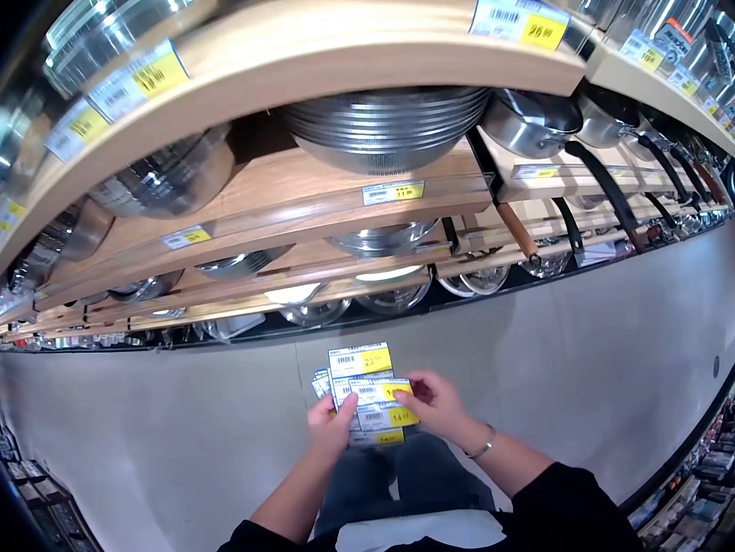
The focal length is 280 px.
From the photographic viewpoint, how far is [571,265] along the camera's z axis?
1127mm

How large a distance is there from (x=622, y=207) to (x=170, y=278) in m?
0.843

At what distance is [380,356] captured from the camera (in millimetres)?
355

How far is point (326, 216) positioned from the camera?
14.21 inches

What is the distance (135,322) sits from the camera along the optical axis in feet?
2.519

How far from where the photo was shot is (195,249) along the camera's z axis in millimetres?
355

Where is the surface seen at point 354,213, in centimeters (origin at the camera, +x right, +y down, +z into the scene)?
(-1.8, -8.1, 36.1)

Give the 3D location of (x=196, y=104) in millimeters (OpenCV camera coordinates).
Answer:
(-115, -112, 136)

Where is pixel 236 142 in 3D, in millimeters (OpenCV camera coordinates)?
(-206, -203, 369)

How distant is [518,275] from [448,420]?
103.4 centimetres

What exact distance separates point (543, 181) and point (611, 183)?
5.16 inches

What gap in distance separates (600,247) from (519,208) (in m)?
0.807

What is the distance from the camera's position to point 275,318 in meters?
1.020

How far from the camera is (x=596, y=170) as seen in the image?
234 millimetres

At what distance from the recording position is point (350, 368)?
0.348m

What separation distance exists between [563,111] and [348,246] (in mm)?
473

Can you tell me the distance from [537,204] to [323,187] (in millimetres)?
549

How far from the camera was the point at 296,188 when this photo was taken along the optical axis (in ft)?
1.225
